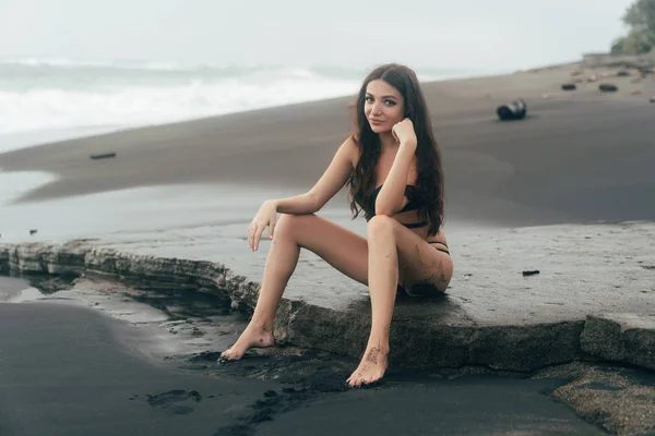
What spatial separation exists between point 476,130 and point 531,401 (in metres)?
8.33

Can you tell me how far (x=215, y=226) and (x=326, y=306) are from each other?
3.43 metres

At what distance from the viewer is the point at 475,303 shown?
158 inches

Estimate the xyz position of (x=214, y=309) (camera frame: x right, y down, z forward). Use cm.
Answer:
(-65, 52, 502)

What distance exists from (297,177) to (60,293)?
446 cm

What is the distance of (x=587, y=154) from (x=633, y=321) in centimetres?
606

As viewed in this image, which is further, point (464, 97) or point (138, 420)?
point (464, 97)

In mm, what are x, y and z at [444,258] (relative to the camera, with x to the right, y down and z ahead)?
(552, 192, 4121)

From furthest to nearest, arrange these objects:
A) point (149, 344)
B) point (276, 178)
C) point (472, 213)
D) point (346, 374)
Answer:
point (276, 178) → point (472, 213) → point (149, 344) → point (346, 374)

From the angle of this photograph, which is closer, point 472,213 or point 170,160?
point 472,213

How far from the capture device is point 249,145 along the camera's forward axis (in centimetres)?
1196

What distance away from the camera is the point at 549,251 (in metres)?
5.40

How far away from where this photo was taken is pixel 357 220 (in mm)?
7449

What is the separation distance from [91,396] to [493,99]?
487 inches

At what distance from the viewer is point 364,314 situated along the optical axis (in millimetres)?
3893

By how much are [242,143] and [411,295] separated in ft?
27.1

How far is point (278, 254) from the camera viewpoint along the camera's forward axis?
13.1 ft

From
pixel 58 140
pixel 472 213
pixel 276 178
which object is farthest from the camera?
pixel 58 140

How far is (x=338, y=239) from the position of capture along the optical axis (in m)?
4.10

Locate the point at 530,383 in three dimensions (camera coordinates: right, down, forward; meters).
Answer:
(0.79, 0.65, 3.44)

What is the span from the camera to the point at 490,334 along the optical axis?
363cm

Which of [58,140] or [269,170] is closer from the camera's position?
[269,170]

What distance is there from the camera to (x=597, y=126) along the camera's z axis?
34.9ft
